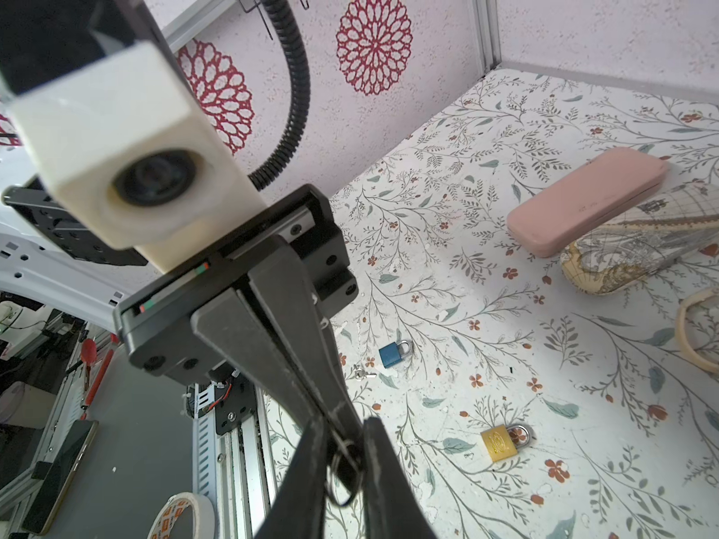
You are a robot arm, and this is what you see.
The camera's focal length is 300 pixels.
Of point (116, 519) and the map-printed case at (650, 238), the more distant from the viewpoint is point (116, 519).
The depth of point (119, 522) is 44.6 cm.
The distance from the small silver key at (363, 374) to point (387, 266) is 16.4 cm.
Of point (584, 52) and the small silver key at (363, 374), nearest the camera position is the small silver key at (363, 374).
